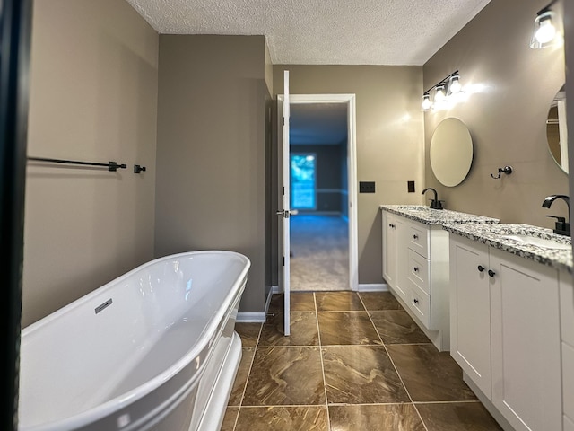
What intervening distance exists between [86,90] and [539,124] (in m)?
2.56

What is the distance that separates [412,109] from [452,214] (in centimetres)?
131

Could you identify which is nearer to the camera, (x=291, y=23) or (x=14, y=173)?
(x=14, y=173)

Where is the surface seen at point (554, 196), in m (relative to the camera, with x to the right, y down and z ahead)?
(1.31, -0.09, 1.29)

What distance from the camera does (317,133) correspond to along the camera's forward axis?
7.04 m

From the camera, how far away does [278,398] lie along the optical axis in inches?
55.1

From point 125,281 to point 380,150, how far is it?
256cm

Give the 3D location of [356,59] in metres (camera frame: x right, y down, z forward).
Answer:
(0.71, -1.58, 2.69)

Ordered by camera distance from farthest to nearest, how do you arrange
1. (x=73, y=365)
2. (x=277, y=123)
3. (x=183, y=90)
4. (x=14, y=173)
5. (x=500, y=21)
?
(x=277, y=123)
(x=183, y=90)
(x=500, y=21)
(x=73, y=365)
(x=14, y=173)

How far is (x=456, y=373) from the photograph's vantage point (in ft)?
5.15

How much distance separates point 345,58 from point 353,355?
2.67 meters

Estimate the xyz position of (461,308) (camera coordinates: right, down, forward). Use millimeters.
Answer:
(920, 489, 1396)

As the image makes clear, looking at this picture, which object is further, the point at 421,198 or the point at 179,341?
the point at 421,198

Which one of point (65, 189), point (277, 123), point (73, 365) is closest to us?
point (73, 365)

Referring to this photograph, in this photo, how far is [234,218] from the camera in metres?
2.25

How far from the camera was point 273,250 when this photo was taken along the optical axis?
2771 millimetres

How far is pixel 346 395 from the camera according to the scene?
1410mm

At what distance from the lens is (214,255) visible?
80.3 inches

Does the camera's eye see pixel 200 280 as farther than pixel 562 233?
Yes

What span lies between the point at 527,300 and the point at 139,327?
188cm

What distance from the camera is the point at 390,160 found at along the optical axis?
2.82 metres

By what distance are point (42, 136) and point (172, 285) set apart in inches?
44.1

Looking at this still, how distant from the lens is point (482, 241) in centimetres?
120
